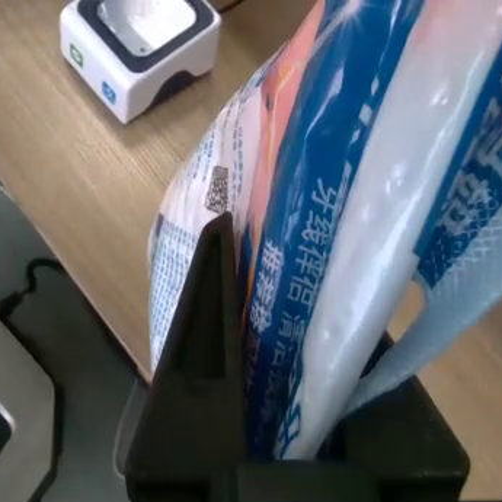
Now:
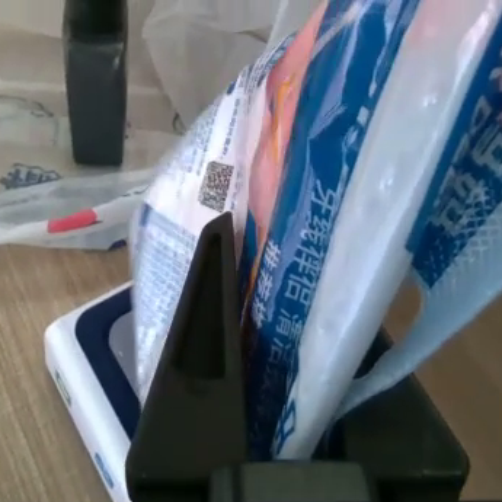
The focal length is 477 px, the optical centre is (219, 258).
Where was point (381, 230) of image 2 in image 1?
on the gripper
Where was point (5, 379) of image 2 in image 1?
[49, 75]
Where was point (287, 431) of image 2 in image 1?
on the gripper
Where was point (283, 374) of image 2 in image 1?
on the gripper
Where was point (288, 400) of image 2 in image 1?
on the gripper
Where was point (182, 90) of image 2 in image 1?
out of view
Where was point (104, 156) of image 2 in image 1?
out of view
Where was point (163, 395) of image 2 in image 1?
on the gripper
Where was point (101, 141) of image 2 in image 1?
out of view
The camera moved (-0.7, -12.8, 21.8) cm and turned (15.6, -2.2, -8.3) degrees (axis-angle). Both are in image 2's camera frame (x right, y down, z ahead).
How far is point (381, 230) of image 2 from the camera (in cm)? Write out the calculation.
Match in image 1: it moves with the camera, so can't triangulate
Depth by eye ≈ 6.1 cm
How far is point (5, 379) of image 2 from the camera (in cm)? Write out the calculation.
Match in image 1: (49, 75)
Lens distortion: small
Corrected for the turn = (49, 75) rotated by (-15.6, 2.2, 8.3) degrees = (97, 195)
Parallax in y = 195 − 379 = -184 px
Pixels from centre = 195 − 258 = -63 px
Depth = (focal length × move down − pixels from centre × move ahead) / parallax = (477 × (-12.8) − (-63) × 21.8) / (-184) = (-6105.6 − (-1373.4)) / (-184) = -4732.2 / (-184) = 25.7 cm
